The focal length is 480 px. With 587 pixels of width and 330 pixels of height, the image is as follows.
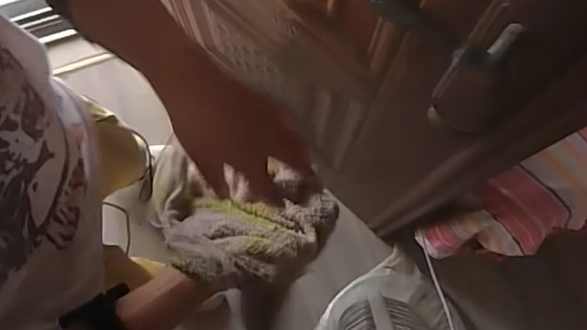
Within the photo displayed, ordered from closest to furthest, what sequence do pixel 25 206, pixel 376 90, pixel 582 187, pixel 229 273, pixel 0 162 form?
1. pixel 0 162
2. pixel 25 206
3. pixel 229 273
4. pixel 376 90
5. pixel 582 187

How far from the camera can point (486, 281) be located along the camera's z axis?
1.261 meters

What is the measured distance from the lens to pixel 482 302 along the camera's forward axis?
1219mm

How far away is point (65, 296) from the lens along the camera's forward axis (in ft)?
1.580

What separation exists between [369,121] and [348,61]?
11.1cm

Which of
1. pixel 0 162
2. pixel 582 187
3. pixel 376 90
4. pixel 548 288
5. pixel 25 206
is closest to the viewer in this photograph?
pixel 0 162

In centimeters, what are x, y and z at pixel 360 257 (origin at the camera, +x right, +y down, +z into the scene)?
(18.6, 25.7, 131.9)

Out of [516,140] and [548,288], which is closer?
[516,140]

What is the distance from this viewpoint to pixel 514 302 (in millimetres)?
1204

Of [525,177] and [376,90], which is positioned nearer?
[376,90]

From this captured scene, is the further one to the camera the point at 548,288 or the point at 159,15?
the point at 548,288

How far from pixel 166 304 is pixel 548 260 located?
1143 millimetres

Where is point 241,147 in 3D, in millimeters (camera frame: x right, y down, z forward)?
(-42, -14, 383)

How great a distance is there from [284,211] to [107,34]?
0.239m

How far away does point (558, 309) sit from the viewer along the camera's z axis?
3.822 feet

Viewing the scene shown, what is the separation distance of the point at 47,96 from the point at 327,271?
106.2 cm

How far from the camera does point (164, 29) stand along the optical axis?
1.106 ft

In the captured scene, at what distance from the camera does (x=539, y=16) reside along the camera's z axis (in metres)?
0.356

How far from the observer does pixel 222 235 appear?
1.500 ft

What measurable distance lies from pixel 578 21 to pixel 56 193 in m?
0.427

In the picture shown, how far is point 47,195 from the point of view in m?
0.390

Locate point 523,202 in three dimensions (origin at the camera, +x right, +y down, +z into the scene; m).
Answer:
(0.372, 0.061, 0.772)

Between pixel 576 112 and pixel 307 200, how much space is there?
0.876 feet
